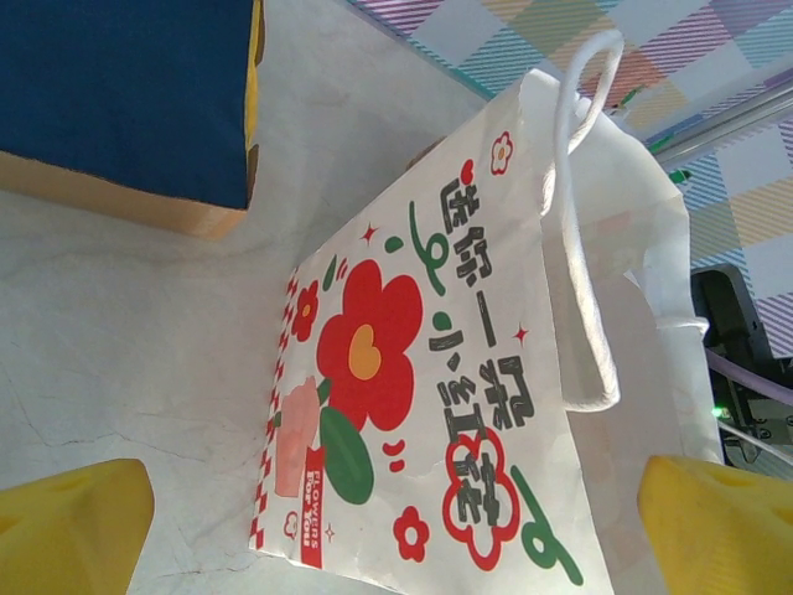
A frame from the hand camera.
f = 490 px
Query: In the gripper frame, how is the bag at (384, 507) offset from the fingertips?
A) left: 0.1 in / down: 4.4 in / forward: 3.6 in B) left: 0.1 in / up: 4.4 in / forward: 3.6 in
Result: A)
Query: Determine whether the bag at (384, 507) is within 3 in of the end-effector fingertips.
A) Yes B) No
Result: B)
